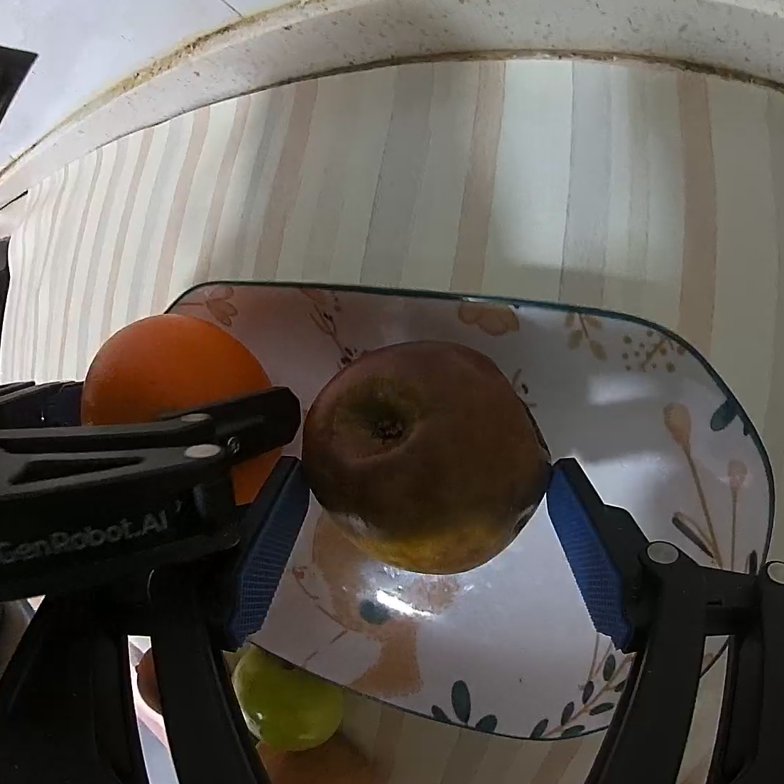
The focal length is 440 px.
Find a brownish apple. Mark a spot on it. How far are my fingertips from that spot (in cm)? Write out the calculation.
Where the fingertips would meet: at (429, 473), depth: about 12.9 cm
Brownish apple: at (427, 456), depth: about 9.0 cm
Forward = object depth - fingertip depth = 9.0 - 12.9 = -3.9 cm
Right of the fingertips: about -0.1 cm
Down from the fingertips: about -1.5 cm
Straight-line distance = sqrt(forward^2 + right^2 + down^2) = sqrt((-3.9)^2 + (-0.1)^2 + (-1.5)^2) = 4.2 cm
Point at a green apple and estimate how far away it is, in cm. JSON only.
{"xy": [292, 709], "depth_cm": 13.2}
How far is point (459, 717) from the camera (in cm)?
12.4
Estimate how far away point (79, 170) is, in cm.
27.7
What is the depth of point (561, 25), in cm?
13.2
